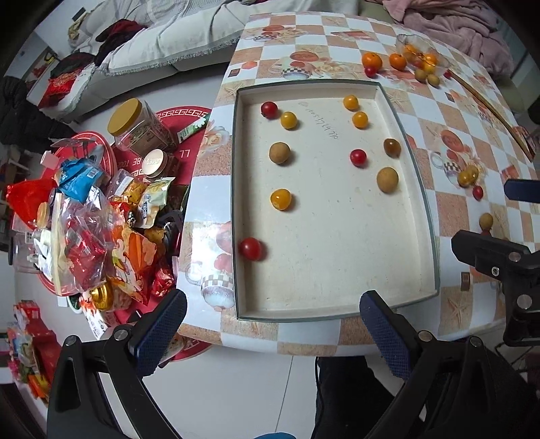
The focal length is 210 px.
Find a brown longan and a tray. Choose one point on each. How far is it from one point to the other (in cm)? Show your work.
Brown longan: at (279, 153), depth: about 22.3 cm
Tray: at (338, 312), depth: about 17.9 cm
Gap in the image plane: about 17.3 cm
Depth gap = 22.3 - 17.9 = 4.4 cm
Straight-line distance = sqrt(gap in the image plane^2 + depth gap^2) = sqrt(17.3^2 + 4.4^2) = 17.9 cm
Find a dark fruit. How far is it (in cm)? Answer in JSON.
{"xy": [392, 148], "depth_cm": 21.3}
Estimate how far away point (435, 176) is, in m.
0.216
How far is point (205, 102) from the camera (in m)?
0.993
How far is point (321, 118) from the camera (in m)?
0.248
